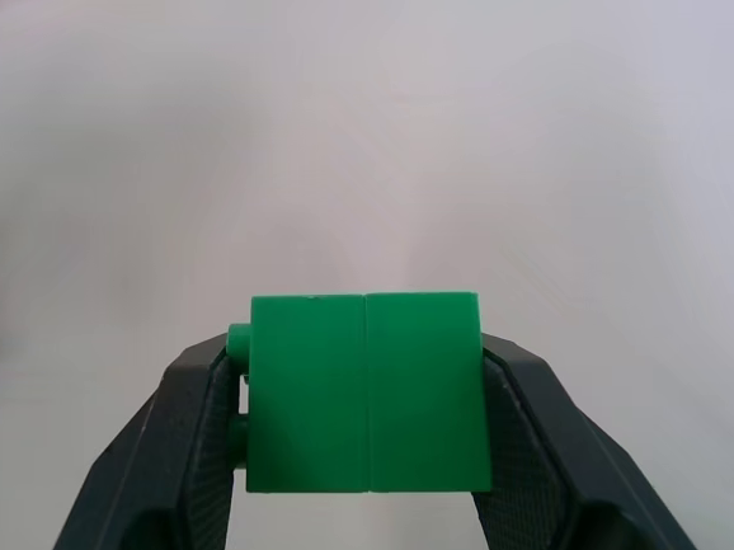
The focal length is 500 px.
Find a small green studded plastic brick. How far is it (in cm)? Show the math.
Position in the image: (368, 403)
Edges: (249, 396), (482, 391)
Apparent span = sqrt((482 - 249)**2 + (396 - 391)**2) = 233 px
Real span ~ 3.8 cm
Distance from the camera = focal length * real span / apparent span = 500 * 3.8 / 233 = 8.2 cm
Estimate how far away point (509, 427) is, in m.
0.07
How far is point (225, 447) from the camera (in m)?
0.08
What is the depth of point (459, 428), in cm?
7.9
